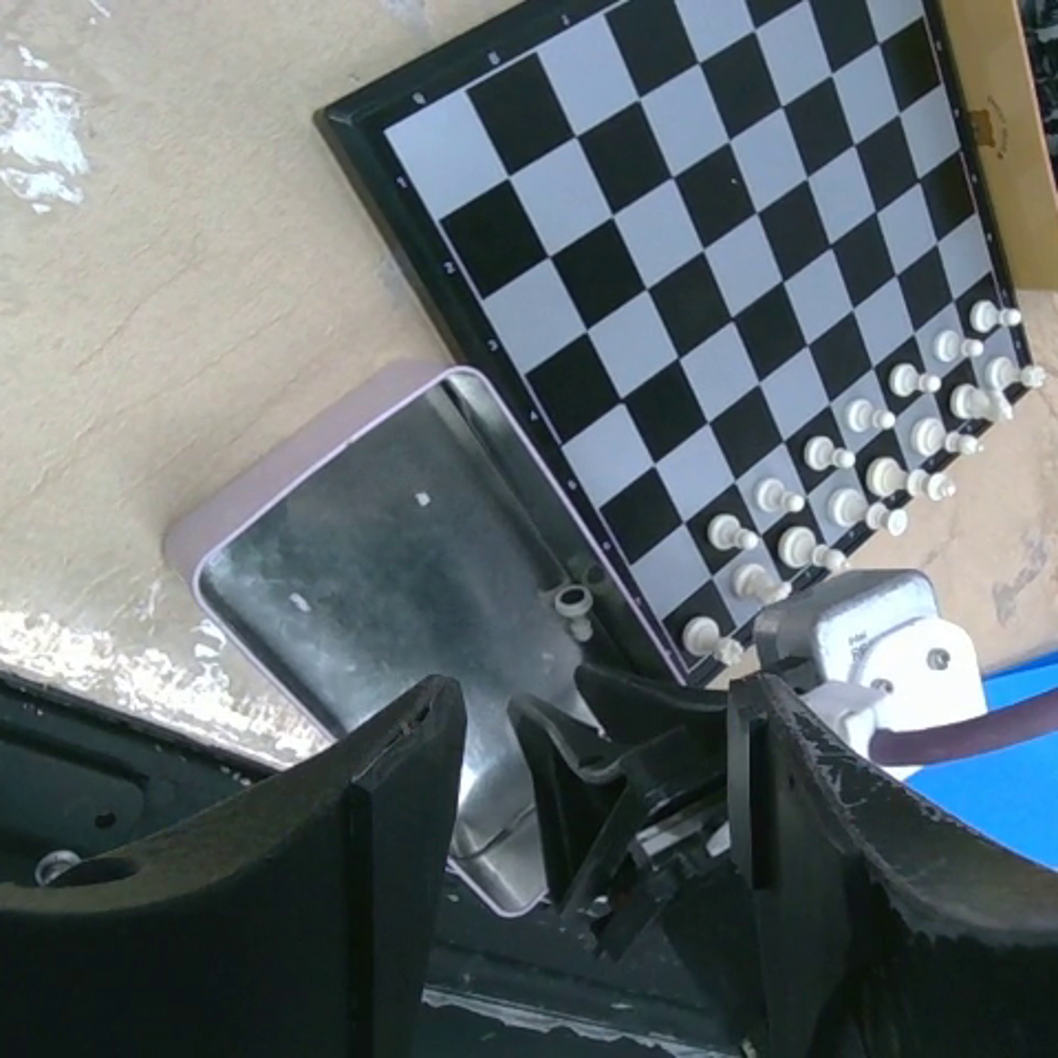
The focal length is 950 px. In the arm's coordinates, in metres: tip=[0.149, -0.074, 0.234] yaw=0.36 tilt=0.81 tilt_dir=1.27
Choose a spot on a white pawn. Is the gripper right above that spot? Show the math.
White pawn: pixel (730, 538)
Spot straight below the gripper: (279, 488)
Error right in the image ≈ 0.183 m
Error up in the image ≈ -0.035 m
Image right, in the arm's axes = (cos(yaw), sin(yaw)) = (cos(0.36), sin(0.36)) = (0.936, 0.352)
Image up, in the arm's axes = (-sin(yaw), cos(yaw)) = (-0.352, 0.936)
Move = error right × image right + error up × image up = 0.183 × (0.936, 0.352) + (-0.035) × (-0.352, 0.936) = (0.184, 0.032) m
Target = tip + move = (0.149, -0.074) + (0.184, 0.032) = (0.333, -0.042) m
Length of the move = √(0.184² + 0.032²) = 0.187 m
Lined up (within 0.02 m)? 0.187 ≥ 0.02, so no
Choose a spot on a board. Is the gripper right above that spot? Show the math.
Board: pixel (673, 192)
Spot straight below the gripper: (279, 488)
Error right in the image ≈ 0.153 m
Error up in the image ≈ 0.108 m
Image right, in the arm's axes = (cos(yaw), sin(yaw)) = (cos(0.36), sin(0.36)) = (0.936, 0.352)
Image up, in the arm's axes = (-sin(yaw), cos(yaw)) = (-0.352, 0.936)
Move = error right × image right + error up × image up = 0.153 × (0.936, 0.352) + 0.108 × (-0.352, 0.936) = (0.105, 0.155) m
Target = tip + move = (0.149, -0.074) + (0.105, 0.155) = (0.254, 0.081) m
Length of the move = √(0.105² + 0.155²) = 0.187 m
Lined up (within 0.02 m)? 0.187 ≥ 0.02, so no
